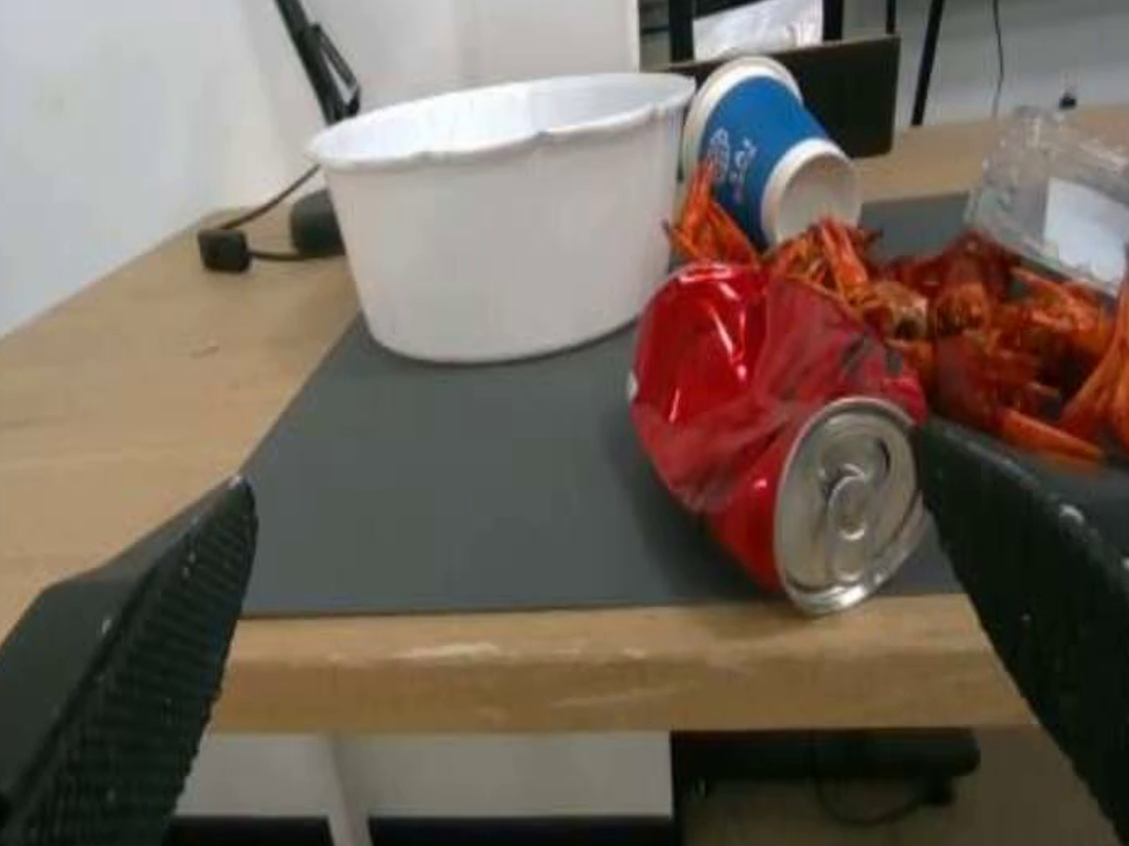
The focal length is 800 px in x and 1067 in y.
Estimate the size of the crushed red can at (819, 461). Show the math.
Real size ≈ 12.5 cm
Edges: (655, 296), (910, 552)
Size in pixels = √((910 - 655)² + (552 - 296)²) = 361 px
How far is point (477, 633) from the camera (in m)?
0.249
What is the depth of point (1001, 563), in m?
0.099
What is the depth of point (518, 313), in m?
0.406
